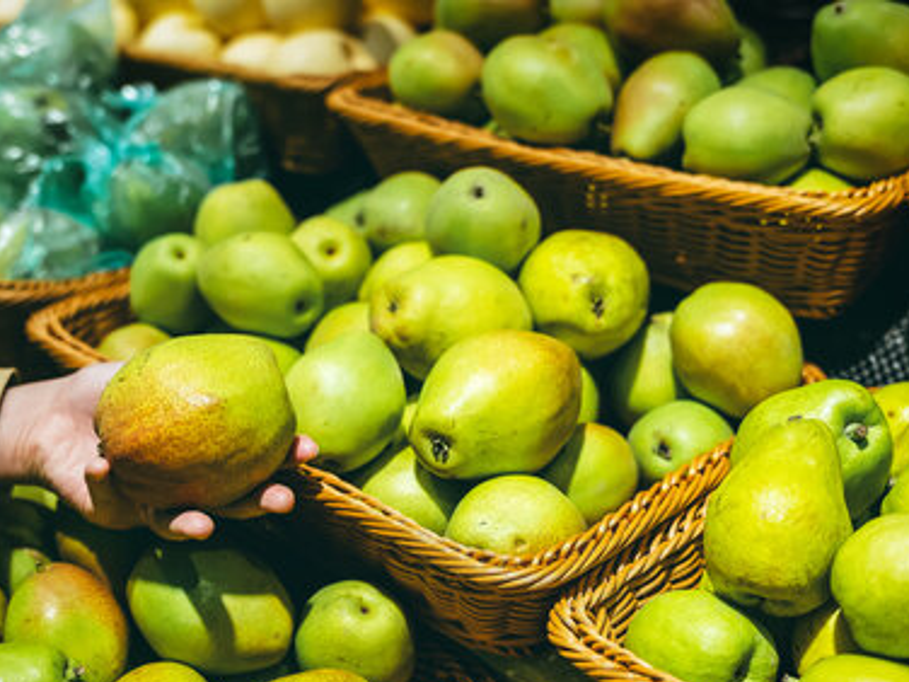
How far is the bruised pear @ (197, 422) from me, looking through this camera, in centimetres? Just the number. 56.5
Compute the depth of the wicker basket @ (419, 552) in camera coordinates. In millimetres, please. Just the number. 588
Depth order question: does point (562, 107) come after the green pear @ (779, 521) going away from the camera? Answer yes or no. Yes.
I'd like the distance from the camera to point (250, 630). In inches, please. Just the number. 24.6
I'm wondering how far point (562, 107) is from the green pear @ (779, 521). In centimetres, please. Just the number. 36.5
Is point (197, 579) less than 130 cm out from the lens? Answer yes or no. Yes.
